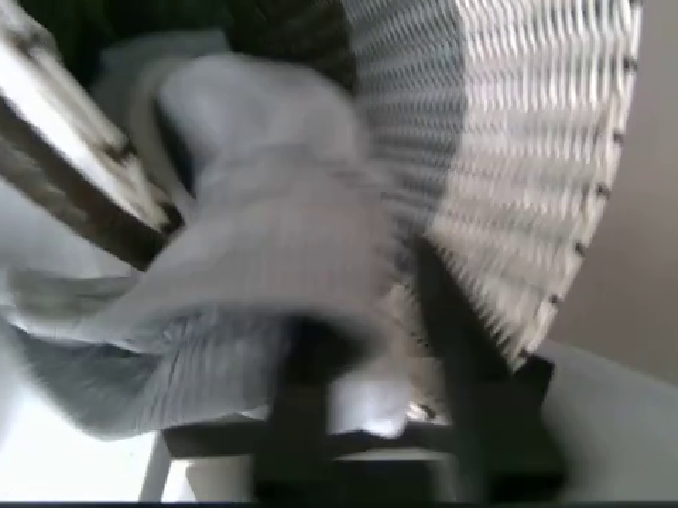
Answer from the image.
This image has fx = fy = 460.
the surface at (551, 299) depth: 0.321 m
the surface at (564, 131) depth: 0.332 m
the surface at (650, 487) depth: 0.737 m
the surface at (82, 450) depth: 0.548 m
the surface at (472, 230) depth: 0.389 m
the surface at (595, 404) depth: 0.825 m
the surface at (356, 65) depth estimate: 0.503 m
est. distance the surface at (650, 487) to the surface at (551, 299): 0.655 m
